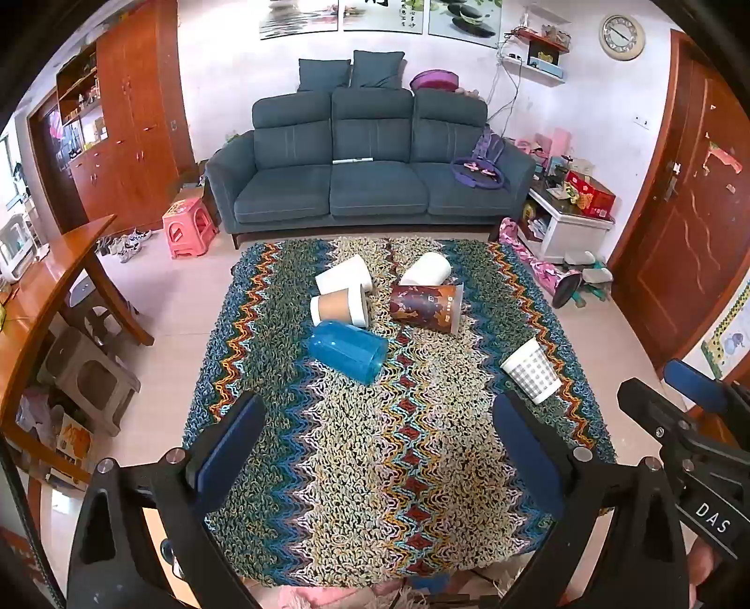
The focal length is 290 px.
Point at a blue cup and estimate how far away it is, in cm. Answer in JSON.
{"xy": [350, 350], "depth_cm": 38.1}
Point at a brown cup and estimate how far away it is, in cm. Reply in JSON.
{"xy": [433, 307], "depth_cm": 43.2}
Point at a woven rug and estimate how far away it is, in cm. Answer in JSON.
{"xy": [360, 485], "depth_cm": 30.8}
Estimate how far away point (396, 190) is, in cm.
154.9
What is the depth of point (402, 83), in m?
1.65
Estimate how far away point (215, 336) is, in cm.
45.2
